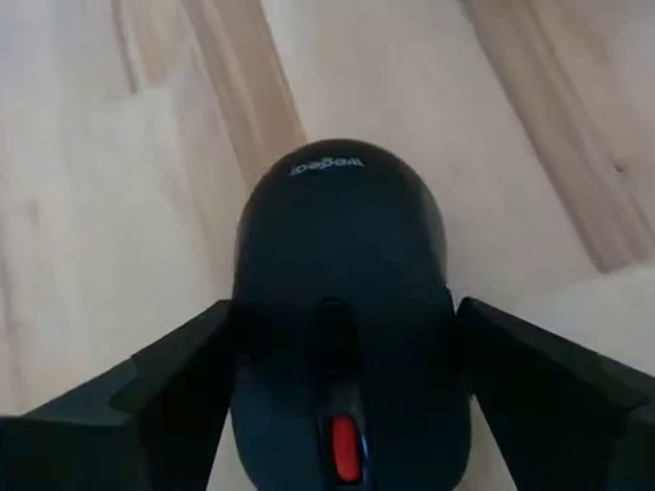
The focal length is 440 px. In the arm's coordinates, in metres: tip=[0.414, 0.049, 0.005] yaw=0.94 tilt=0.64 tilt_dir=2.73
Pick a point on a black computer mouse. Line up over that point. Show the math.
Black computer mouse: at (343, 300)
Where the gripper would land: (352, 320)
Offset right in the image ≈ 0.000 m
Offset up in the image ≈ 0.002 m
Image right, in the arm's axes = (cos(yaw), sin(yaw)) = (cos(0.94), sin(0.94)) = (0.590, 0.808)
Image up, in the arm's axes = (-sin(yaw), cos(yaw)) = (-0.808, 0.590)
Move = offset right × image right + offset up × image up = 0.000 × (0.590, 0.808) + 0.002 × (-0.808, 0.590) = (-0.002, 0.001) m
Target = tip + move = (0.414, 0.049) + (-0.002, 0.001) = (0.412, 0.050) m
Distance to move = √((-0.002)² + 0.001²) = 0.002 m
Lined up to begin with (within 0.02 m)? 0.002 < 0.02, so yes
